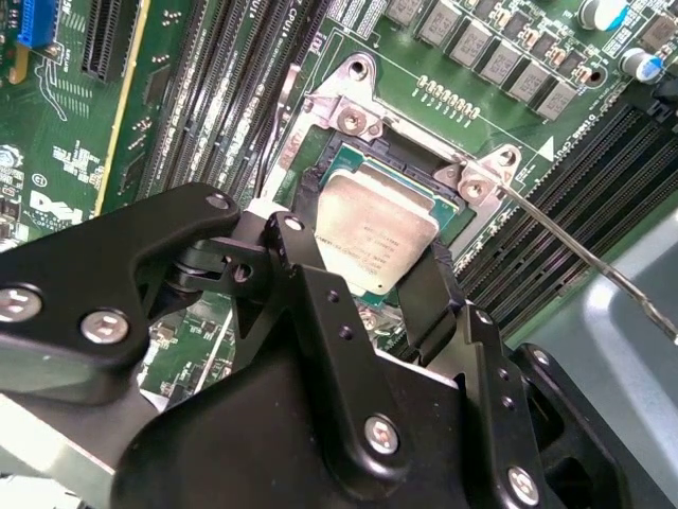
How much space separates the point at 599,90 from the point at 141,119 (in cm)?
13.4

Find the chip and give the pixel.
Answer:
(374, 230)

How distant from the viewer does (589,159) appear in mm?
133

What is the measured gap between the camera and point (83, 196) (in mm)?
153

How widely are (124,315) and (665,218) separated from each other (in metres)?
0.174

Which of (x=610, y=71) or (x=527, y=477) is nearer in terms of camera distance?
(x=527, y=477)

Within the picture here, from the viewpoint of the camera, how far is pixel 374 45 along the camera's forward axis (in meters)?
0.120

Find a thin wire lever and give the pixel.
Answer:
(577, 249)

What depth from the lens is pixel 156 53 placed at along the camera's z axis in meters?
0.105

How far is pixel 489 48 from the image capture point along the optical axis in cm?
11.5

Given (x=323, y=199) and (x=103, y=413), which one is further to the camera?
(x=323, y=199)

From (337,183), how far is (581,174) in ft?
0.264

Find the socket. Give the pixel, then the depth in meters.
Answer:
[394, 150], 0.137 meters

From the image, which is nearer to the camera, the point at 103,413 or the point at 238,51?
the point at 103,413

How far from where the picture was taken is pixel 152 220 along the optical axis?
88 mm

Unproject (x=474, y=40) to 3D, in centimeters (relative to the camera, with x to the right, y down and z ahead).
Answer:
(3.7, -5.7, 11.2)

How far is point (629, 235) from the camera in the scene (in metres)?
0.152

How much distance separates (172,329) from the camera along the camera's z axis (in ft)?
0.627

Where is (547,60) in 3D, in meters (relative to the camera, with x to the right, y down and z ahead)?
(0.060, -0.055, 0.120)
